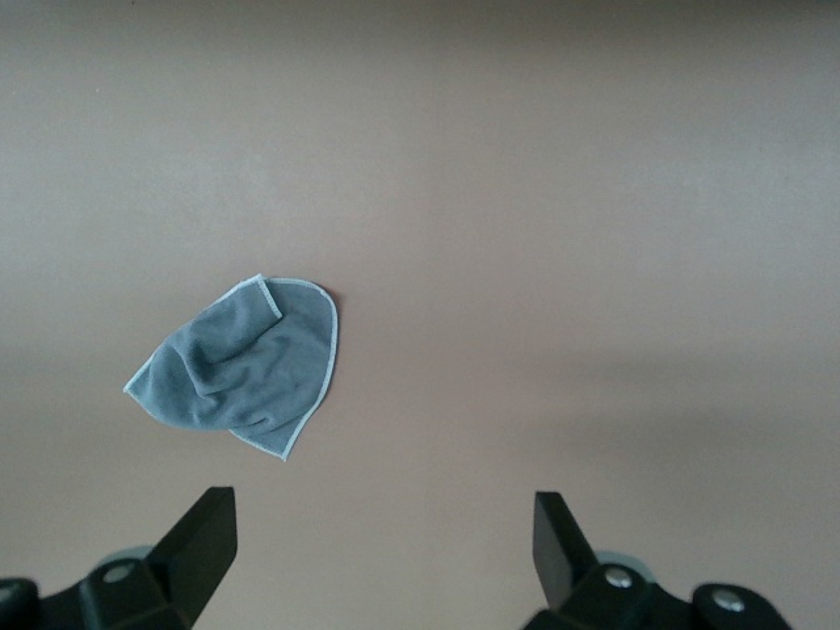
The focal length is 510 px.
The real-world width of the towel is close to 18.5cm.
The distance from the camera to the towel is 58.2cm.
